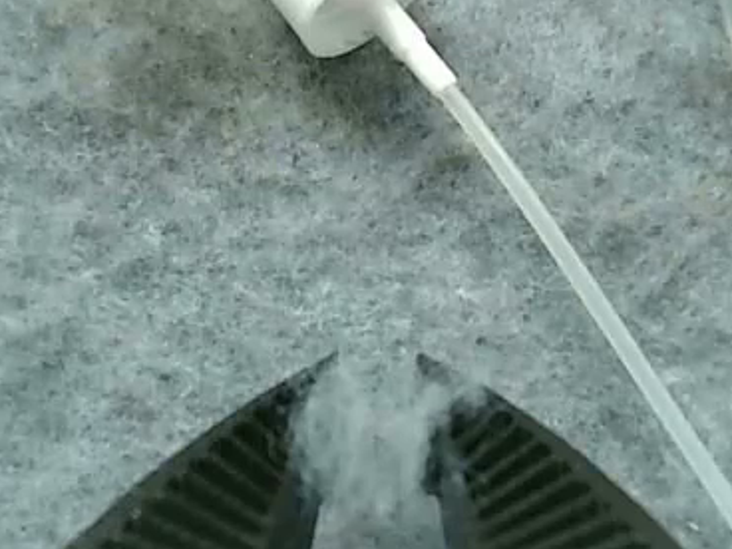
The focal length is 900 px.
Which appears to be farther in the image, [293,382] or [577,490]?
[293,382]

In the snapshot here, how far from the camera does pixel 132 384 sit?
140 millimetres

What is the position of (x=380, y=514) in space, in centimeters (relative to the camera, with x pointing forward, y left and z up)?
(13.3, -0.2, -3.5)

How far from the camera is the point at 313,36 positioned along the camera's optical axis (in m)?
0.125

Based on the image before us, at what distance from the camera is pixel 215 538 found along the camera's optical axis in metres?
0.098

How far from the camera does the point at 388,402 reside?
0.124 m

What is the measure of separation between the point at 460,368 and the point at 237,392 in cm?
3.4

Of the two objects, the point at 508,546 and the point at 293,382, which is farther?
the point at 293,382

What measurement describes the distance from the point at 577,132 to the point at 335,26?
4.1cm

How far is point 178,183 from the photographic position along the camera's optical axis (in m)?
0.142

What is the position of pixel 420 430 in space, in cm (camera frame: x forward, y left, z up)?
(12.1, -0.7, -2.1)

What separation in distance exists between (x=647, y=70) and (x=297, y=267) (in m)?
0.062

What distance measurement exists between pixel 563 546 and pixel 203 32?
9.5 centimetres

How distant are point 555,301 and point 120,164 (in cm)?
7.1

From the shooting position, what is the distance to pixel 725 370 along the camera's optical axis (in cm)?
13.2

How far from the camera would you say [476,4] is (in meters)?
0.139

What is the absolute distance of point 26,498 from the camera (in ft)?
0.461

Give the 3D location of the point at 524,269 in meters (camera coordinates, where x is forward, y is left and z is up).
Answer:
(0.136, -0.024, 0.001)

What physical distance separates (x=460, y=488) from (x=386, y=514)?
0.029 metres

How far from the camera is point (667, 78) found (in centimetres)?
13.6

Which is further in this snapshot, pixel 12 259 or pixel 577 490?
pixel 12 259
